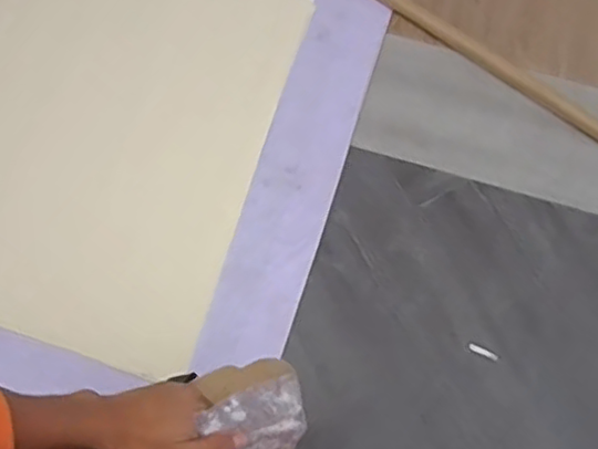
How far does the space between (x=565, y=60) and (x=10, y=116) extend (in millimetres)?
1552

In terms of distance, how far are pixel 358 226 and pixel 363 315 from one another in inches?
8.00

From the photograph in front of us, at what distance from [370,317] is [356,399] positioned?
0.580 ft

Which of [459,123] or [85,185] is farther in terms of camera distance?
[85,185]

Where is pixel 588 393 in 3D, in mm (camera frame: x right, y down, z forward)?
(603, 352, 1448)

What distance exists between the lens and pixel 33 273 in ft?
7.106

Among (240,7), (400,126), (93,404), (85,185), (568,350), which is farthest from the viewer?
(85,185)

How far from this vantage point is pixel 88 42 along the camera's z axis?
6.332 ft

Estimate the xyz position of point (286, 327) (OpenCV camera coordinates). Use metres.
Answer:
(-0.029, 0.226, 1.486)

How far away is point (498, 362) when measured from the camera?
1.484m

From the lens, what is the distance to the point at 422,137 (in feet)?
5.348

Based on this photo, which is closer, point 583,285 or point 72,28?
point 583,285

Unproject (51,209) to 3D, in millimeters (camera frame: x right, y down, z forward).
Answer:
(-772, -47, 2088)

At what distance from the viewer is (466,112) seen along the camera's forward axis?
65.47 inches

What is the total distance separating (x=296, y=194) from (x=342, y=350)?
1.196 ft

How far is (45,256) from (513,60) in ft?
4.938

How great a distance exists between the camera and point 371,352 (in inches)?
58.36

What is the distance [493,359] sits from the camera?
1.488 m

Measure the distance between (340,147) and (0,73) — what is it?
1.077 metres

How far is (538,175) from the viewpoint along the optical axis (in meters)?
1.630

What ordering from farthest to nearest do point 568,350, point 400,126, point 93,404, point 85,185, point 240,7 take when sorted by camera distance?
1. point 85,185
2. point 240,7
3. point 400,126
4. point 568,350
5. point 93,404

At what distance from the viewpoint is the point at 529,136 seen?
1.647m
